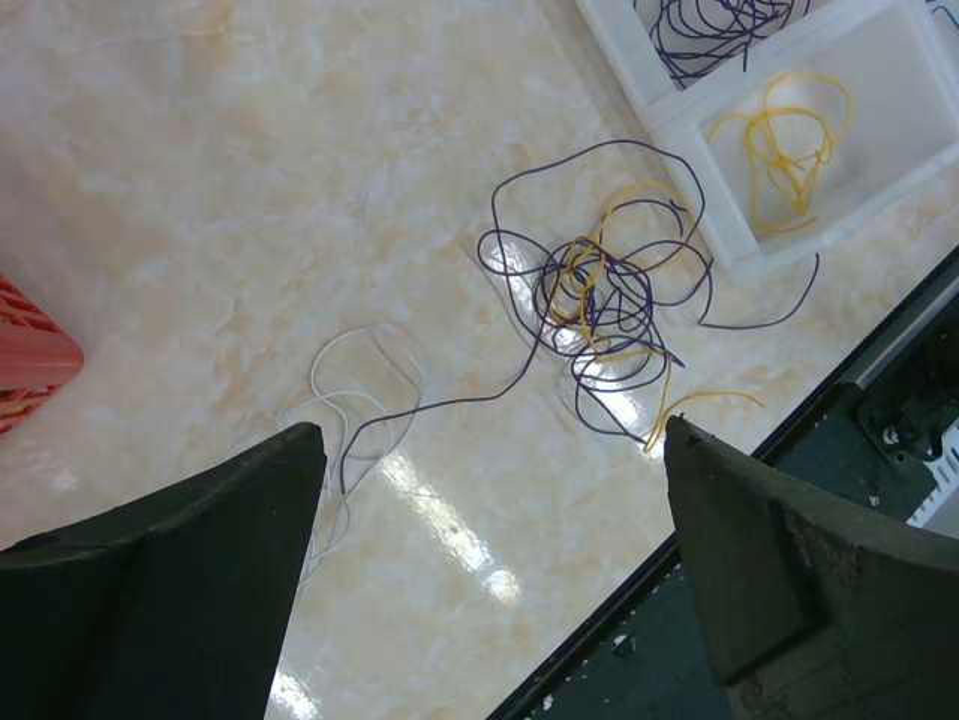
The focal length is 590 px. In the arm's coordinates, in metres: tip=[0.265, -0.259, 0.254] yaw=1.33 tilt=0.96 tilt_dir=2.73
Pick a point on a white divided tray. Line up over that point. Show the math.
White divided tray: at (877, 45)
Going straight down, the gripper lands at: (411, 414)
Offset right in the image ≈ 0.313 m
Offset up in the image ≈ 0.253 m
Image right, in the arm's axes = (cos(yaw), sin(yaw)) = (cos(1.33), sin(1.33)) = (0.238, 0.971)
Image up, in the arm's axes = (-sin(yaw), cos(yaw)) = (-0.971, 0.238)
Move = offset right × image right + offset up × image up = 0.313 × (0.238, 0.971) + 0.253 × (-0.971, 0.238) = (-0.171, 0.364) m
Target = tip + move = (0.265, -0.259) + (-0.171, 0.364) = (0.094, 0.105) m
Distance to move = √((-0.171)² + 0.364²) = 0.402 m
Lined up to begin with (within 0.02 m)? 0.402 ≥ 0.02, so no
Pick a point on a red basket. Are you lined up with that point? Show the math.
Red basket: at (41, 359)
Going straight down, the gripper lands at: (411, 414)
Offset right in the image ≈ -0.179 m
Offset up in the image ≈ 0.028 m
Image right, in the arm's axes = (cos(yaw), sin(yaw)) = (cos(1.33), sin(1.33)) = (0.238, 0.971)
Image up, in the arm's axes = (-sin(yaw), cos(yaw)) = (-0.971, 0.238)
Move = offset right × image right + offset up × image up = -0.179 × (0.238, 0.971) + 0.028 × (-0.971, 0.238) = (-0.070, -0.167) m
Target = tip + move = (0.265, -0.259) + (-0.070, -0.167) = (0.195, -0.426) m
Distance to move = √((-0.070)² + (-0.167)²) = 0.181 m
Lined up (within 0.02 m)? 0.181 ≥ 0.02, so no
